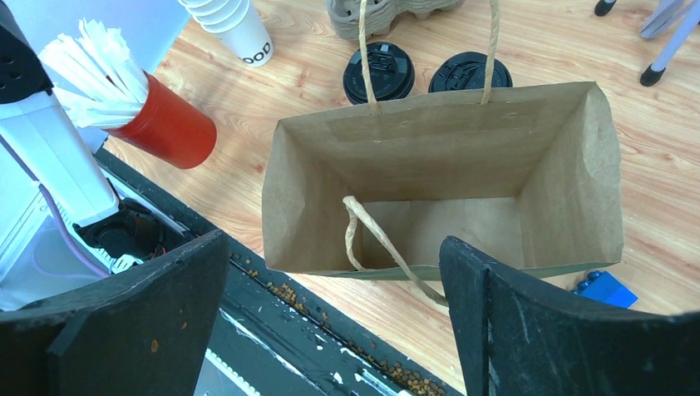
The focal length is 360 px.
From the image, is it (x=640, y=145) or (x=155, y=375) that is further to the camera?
(x=640, y=145)

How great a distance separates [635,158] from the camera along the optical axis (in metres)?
0.439

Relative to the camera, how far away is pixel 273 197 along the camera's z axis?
263mm

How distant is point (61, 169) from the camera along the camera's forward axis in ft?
1.259

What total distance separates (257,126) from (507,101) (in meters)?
0.456

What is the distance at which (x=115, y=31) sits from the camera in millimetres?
437

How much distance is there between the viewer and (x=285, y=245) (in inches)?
10.31

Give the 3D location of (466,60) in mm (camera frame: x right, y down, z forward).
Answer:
(132, -156, 403)

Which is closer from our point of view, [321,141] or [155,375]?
[155,375]

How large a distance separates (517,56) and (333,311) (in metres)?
0.452

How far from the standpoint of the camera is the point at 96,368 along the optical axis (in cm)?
7.2

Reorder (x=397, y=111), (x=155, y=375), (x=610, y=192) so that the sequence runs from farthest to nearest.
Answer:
1. (x=397, y=111)
2. (x=610, y=192)
3. (x=155, y=375)

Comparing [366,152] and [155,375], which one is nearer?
[155,375]

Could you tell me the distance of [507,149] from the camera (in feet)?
1.020

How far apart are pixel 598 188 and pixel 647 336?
0.653 feet

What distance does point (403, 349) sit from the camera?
1.480ft

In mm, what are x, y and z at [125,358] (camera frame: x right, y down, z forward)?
(-51, 37, 81)

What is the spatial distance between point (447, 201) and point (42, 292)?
2.377 feet

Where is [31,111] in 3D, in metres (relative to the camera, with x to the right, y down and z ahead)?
(-0.297, -0.080, 0.327)

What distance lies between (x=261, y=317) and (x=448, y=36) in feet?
1.678

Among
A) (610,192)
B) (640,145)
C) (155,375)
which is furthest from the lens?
(640,145)

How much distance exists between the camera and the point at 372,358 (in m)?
0.471
